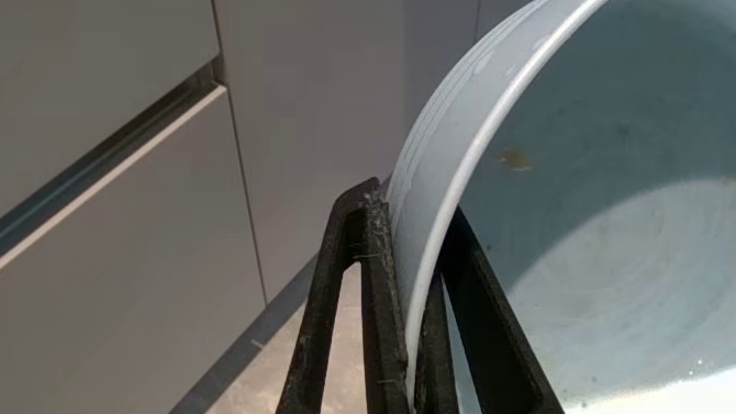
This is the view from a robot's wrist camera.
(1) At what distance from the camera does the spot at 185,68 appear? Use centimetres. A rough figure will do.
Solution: 54
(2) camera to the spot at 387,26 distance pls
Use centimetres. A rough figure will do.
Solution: 79
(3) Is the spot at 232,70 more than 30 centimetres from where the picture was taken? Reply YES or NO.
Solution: YES
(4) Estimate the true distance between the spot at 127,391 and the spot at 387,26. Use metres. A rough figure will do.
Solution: 0.46
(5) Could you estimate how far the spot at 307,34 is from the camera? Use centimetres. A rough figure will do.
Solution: 67
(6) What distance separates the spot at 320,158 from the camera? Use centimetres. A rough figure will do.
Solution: 78
